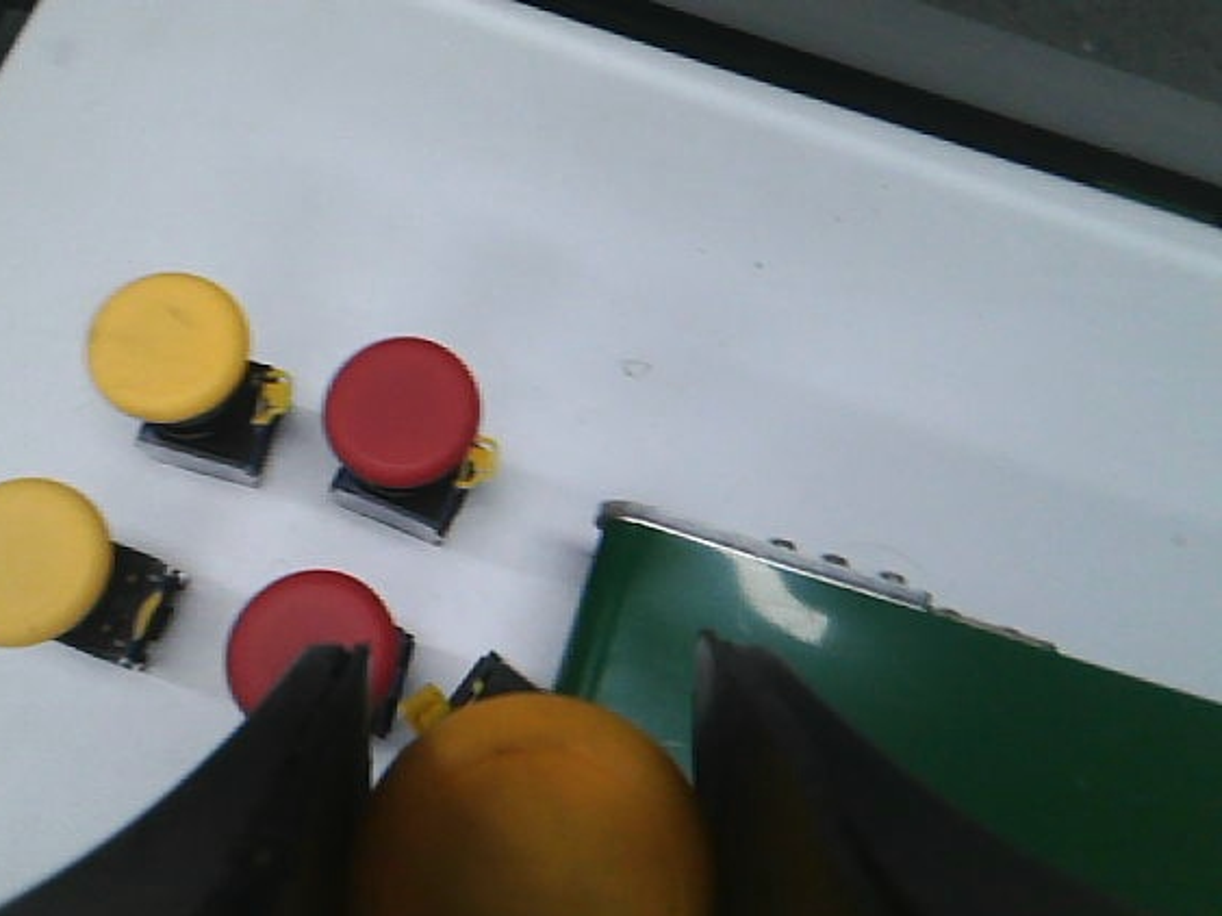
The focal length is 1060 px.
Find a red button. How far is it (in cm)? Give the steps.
Position in the image: (404, 400)
Opposite edges: (324, 412), (478, 412)
Size in the image = 478 - 324 = 154 px
Physical size ≈ 3.7 cm
Distance = focal length × physical size / size in the image = 1060 × 3.7 / 154 = 25.5 cm
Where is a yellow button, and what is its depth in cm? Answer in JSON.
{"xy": [22, 558], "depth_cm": 23.7}
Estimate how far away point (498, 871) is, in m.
0.10
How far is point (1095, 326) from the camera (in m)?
0.36
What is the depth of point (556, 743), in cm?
11.0
